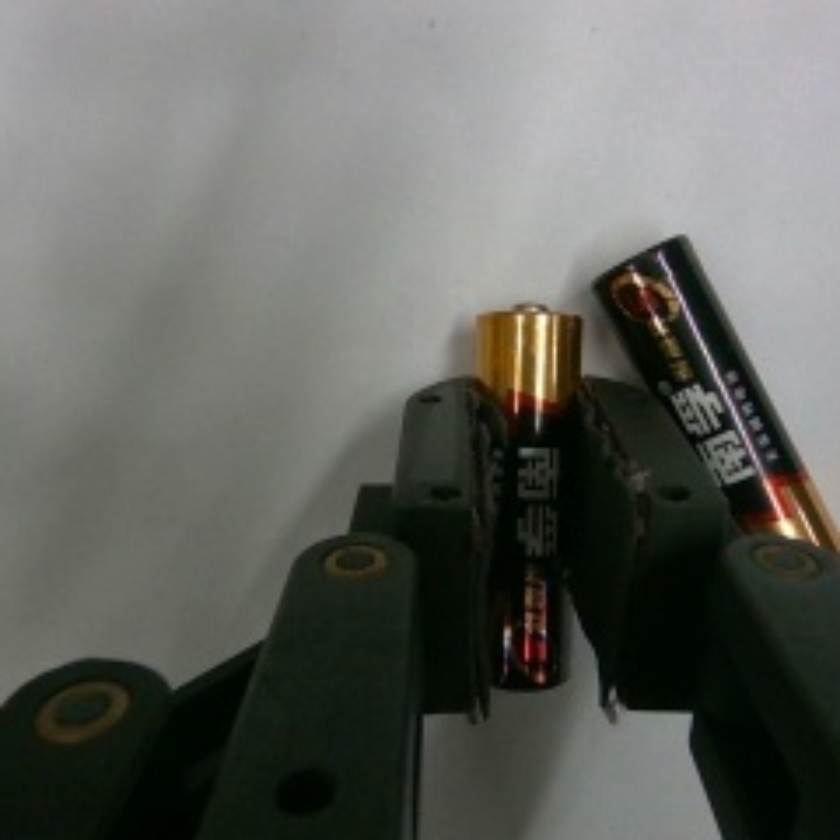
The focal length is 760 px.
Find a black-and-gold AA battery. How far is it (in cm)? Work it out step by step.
Position in the image: (523, 337)
Opposite edges: (528, 306), (528, 687)
Size in pixels = 687 - 306 = 381 px
Real size ≈ 4.5 cm
Distance = focal length · real size / size in pixels = 760 · 4.5 / 381 = 9.0 cm
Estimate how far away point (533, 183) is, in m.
0.109
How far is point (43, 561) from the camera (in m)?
0.112
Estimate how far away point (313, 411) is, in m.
0.111
